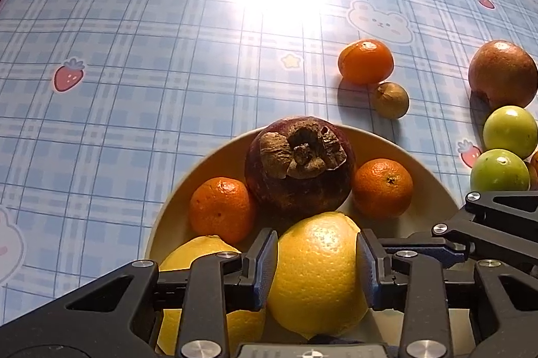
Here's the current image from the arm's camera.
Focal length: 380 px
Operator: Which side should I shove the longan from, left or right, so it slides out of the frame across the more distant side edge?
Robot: Right
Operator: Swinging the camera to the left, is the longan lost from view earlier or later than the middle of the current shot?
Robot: Earlier
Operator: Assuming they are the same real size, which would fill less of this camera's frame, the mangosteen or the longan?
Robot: The longan
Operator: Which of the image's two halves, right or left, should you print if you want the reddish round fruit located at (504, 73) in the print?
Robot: Right
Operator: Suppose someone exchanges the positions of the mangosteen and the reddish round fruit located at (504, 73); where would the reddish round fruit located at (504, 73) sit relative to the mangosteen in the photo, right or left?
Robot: Left
